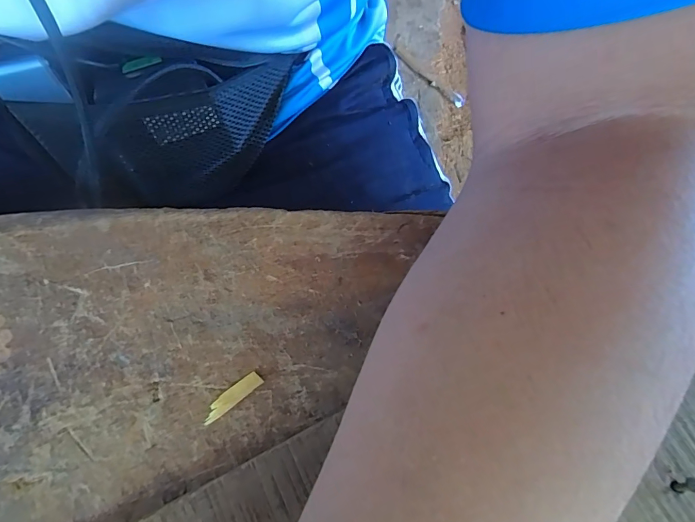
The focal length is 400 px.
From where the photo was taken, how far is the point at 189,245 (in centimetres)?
18.8

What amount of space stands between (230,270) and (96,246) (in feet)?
0.208

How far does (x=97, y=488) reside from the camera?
0.156 m

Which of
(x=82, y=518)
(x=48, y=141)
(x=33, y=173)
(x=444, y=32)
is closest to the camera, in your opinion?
(x=82, y=518)

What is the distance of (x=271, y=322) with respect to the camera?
0.584 feet

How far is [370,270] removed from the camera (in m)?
0.187

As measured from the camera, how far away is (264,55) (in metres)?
0.299

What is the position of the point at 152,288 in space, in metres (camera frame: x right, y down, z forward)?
(-0.088, 0.012, 0.180)

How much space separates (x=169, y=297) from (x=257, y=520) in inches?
3.83

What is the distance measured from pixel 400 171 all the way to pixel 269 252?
216mm

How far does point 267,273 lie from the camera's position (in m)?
0.184

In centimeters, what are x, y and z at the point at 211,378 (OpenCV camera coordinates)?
(-5.8, 5.0, 17.0)

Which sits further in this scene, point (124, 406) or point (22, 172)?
point (22, 172)

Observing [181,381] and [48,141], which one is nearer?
[181,381]

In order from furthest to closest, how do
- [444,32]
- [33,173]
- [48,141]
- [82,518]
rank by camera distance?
1. [444,32]
2. [33,173]
3. [48,141]
4. [82,518]

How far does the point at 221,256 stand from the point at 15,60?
0.668 feet

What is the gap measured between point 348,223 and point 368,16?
269 mm

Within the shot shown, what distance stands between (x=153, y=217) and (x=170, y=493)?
0.392ft

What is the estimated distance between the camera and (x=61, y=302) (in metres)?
0.177

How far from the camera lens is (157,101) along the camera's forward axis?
0.928ft

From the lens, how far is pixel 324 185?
34.8 centimetres

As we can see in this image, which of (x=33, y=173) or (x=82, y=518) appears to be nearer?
(x=82, y=518)

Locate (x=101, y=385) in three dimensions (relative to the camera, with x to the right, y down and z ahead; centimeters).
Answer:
(-10.3, 5.2, 16.7)
